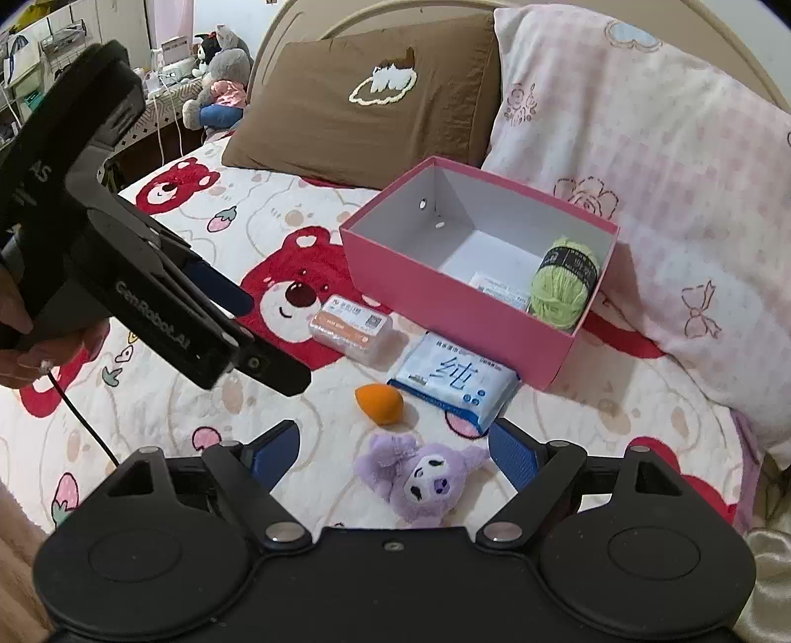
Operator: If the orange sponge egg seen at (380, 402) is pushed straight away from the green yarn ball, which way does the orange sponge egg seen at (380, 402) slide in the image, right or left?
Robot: Left
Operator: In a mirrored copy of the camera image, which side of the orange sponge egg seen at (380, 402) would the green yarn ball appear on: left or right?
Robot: Left
